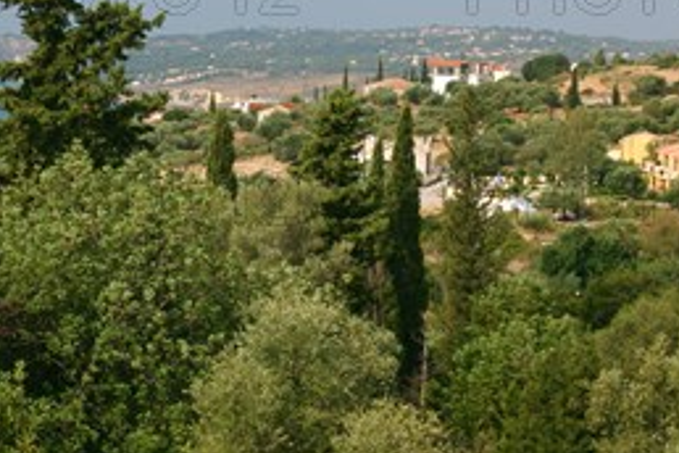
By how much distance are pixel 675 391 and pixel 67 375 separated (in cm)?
944

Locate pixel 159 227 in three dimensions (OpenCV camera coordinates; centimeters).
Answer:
(-208, 1, 1632)

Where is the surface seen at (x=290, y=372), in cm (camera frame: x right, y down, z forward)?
(-55, 166, 1612)

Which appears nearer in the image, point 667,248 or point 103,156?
point 103,156

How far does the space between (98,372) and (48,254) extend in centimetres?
142

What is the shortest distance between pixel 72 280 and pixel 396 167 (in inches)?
743

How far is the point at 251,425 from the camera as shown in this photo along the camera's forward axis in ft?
49.7

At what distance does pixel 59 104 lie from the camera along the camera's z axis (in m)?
23.4

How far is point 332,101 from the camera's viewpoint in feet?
107

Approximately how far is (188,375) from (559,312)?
2014 centimetres

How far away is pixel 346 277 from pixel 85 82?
8402mm

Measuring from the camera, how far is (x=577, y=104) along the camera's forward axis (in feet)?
260

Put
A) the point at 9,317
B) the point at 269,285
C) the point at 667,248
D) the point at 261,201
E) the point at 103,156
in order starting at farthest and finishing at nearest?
the point at 667,248
the point at 261,201
the point at 103,156
the point at 269,285
the point at 9,317

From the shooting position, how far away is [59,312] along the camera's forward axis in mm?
15520

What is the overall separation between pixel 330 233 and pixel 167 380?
1675cm

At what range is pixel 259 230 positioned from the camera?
3019 cm

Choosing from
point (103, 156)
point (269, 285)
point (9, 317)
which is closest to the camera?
point (9, 317)

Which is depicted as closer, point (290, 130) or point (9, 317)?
point (9, 317)

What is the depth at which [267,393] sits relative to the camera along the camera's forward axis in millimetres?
15154

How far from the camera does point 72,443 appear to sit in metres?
14.4

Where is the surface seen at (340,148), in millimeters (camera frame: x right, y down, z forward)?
(16, -1760, 32545)

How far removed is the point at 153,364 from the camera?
51.0 feet

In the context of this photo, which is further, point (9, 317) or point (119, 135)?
point (119, 135)
